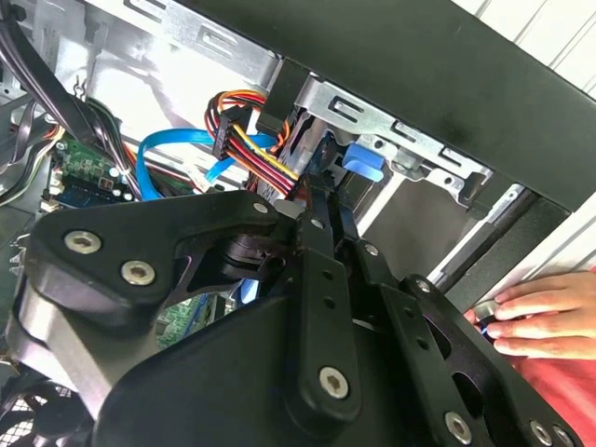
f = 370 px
What's the depth of the surface at x=53, y=128 in this frame?
A. 20.0 inches B. 10.2 inches C. 39.2 inches D. 76.7 inches
B.
Which lies at the greater depth: the surface at x=496, y=412 or the surface at x=455, y=68?
A. the surface at x=455, y=68 B. the surface at x=496, y=412
A.
Order the surface at x=316, y=232 and the surface at x=88, y=203 by distance to the camera: which is closest?
A. the surface at x=316, y=232 B. the surface at x=88, y=203
A.
Need depth of the surface at x=141, y=271 from the camera.
A. 1.8 inches B. 2.8 inches C. 4.4 inches
B.
Distance of the surface at x=455, y=68 relative to the surface at x=53, y=128?
A. 10.4 inches B. 41.4 inches C. 20.8 inches
A.
Give the depth of the surface at x=474, y=287 relative to the camera.
A. 6.7 inches B. 14.2 inches
A.
